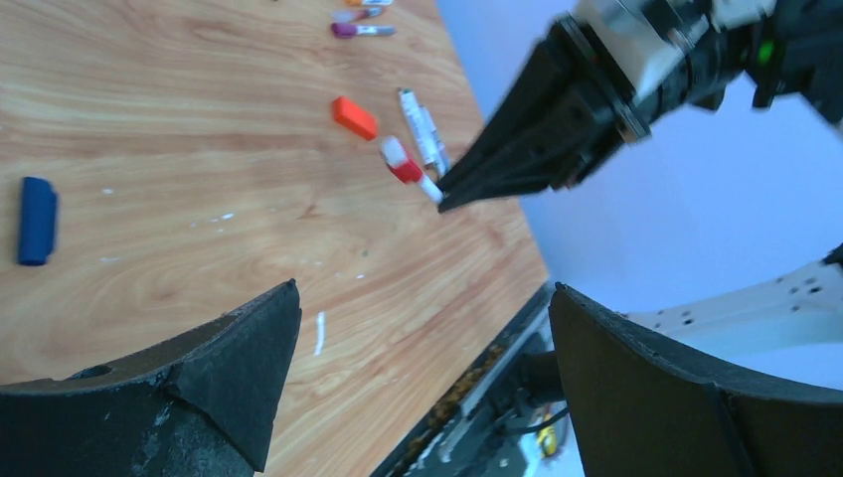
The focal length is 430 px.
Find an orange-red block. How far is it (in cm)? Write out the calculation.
Location: (352, 116)
Edges: (332, 103), (377, 134)
Span in pixels = √((377 − 332)² + (134 − 103)²) = 55 px
Actual span ≈ 5.5 cm
Depth = focal length × actual span / span in pixels = 430 × 5.5 / 55 = 43.0 cm
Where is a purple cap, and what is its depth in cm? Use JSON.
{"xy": [343, 30], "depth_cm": 47.8}
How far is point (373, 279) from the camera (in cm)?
39.3
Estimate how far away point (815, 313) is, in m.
0.37
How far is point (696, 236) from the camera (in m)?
0.71
